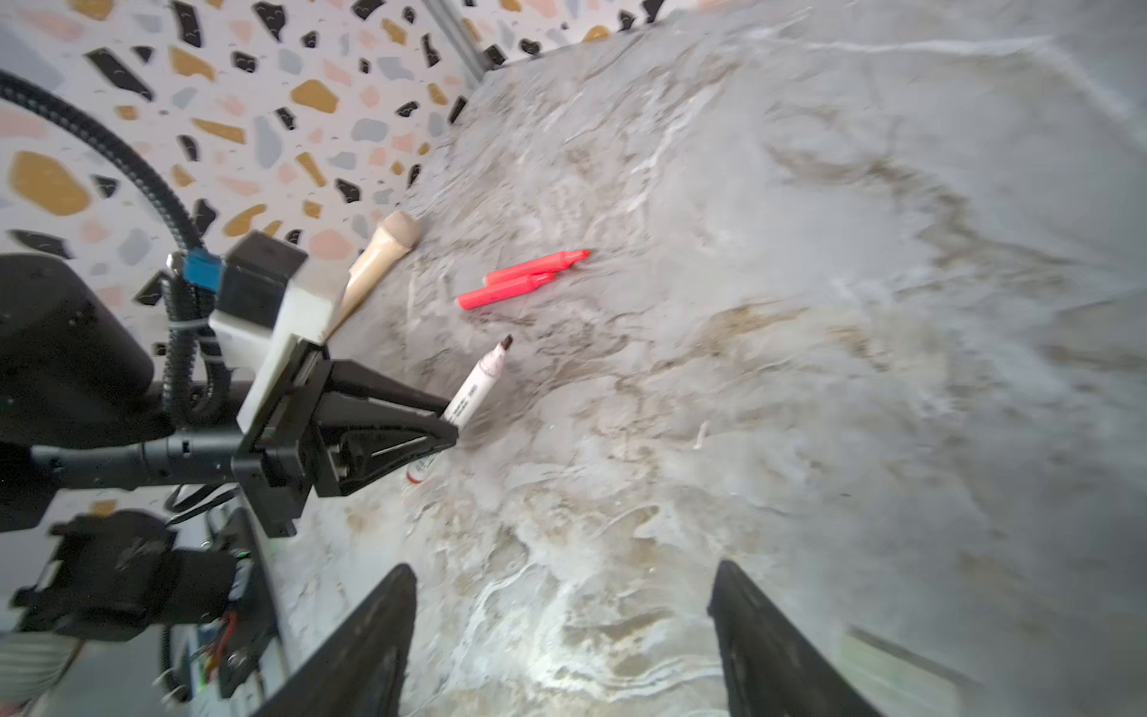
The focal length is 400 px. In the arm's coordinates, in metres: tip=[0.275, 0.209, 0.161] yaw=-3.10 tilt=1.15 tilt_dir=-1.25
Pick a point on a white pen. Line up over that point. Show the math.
White pen: pixel (460, 411)
Spot straight below the gripper: (720, 624)
Gap right in the image ~ -0.121 m
Gap up in the image ~ 0.105 m
Image right, in the arm's axes = (cos(yaw), sin(yaw)) = (cos(-3.10), sin(-3.10)) = (-0.999, -0.042)
Image up, in the arm's axes = (-sin(yaw), cos(yaw)) = (0.042, -0.999)
Move = gap right * image right + gap up * image up = -0.121 * (-0.999, -0.042) + 0.105 * (0.042, -0.999) = (0.125, -0.100) m
New position = tip + move = (0.275, 0.209) + (0.125, -0.100) = (0.400, 0.109) m
Length of the move = sqrt(0.125**2 + (-0.100)**2) = 0.160 m
Lined up before the move (within 0.02 m)? 0.160 >= 0.02, so no
